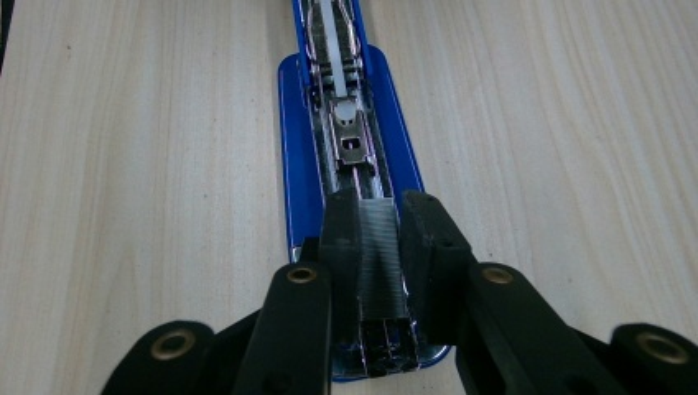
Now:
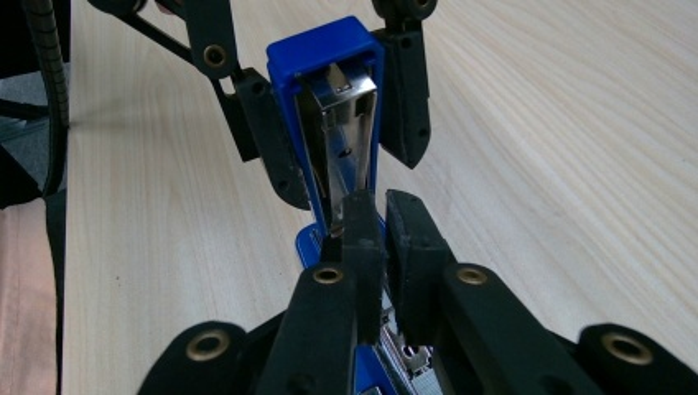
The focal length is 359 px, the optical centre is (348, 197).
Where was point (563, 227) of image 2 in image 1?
[599, 153]
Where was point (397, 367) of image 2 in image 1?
hidden
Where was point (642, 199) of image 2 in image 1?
out of view
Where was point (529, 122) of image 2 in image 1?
[619, 16]
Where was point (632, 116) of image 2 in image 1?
out of view
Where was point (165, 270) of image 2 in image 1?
[124, 57]
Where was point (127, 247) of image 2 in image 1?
[87, 18]
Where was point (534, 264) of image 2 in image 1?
[545, 181]
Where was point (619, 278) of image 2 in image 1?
[635, 228]
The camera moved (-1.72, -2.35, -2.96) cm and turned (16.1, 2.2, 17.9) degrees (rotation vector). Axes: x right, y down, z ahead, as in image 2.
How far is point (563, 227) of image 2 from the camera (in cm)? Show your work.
Match in image 1: (599, 153)
Lens distortion: small
With the camera's turn undone = (599, 153) rotated by (-16.1, -2.2, -17.9) degrees = (565, 183)
Disparity in y = 183 − 227 = -44 px
Pixels from centre = 183 − 197 = -14 px
Depth = (focal length × move down − pixels from centre × move ahead) / disparity = (359 × (-2.35) − (-14) × (-2.96)) / (-44) = (-843.65 − 41.44) / (-44) = -885.09 / (-44) = 20.1 cm
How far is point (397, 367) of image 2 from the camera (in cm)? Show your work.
Match in image 1: hidden, so can't triangulate
Estimated depth ≈ 13.1 cm
